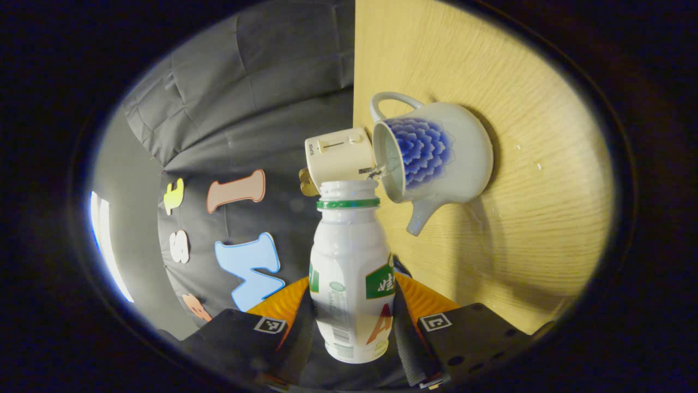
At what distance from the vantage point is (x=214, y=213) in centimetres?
58.3

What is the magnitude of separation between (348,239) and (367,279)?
0.093 ft

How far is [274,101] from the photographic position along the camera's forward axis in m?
0.60

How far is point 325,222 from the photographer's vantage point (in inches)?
4.06

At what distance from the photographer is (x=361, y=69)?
11.87 inches

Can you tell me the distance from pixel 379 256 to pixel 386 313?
4.8 centimetres

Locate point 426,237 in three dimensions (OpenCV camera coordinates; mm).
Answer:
(116, 68, 257)

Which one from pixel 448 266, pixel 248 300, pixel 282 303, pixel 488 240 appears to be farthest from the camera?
pixel 248 300

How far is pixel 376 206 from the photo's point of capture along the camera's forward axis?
0.340 ft

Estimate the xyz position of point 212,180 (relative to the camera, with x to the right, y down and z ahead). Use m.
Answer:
(-0.659, -0.104, 0.629)

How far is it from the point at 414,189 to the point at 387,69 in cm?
23.6

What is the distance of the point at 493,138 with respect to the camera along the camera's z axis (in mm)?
83

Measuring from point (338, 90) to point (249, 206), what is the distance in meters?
0.65

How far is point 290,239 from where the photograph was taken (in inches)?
22.52

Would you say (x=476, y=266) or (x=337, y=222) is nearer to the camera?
(x=337, y=222)

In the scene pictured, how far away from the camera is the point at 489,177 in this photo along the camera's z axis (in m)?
0.09

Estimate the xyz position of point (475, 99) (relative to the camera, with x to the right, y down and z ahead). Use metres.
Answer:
(0.088, -0.082, 0.081)

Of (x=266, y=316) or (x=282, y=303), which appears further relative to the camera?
(x=282, y=303)

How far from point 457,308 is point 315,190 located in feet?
1.67

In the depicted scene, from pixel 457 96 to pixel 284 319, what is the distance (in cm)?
20.7

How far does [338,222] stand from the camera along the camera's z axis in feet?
0.32

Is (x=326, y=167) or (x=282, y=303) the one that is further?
(x=326, y=167)

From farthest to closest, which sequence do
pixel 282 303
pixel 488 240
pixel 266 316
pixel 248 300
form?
pixel 248 300
pixel 488 240
pixel 282 303
pixel 266 316
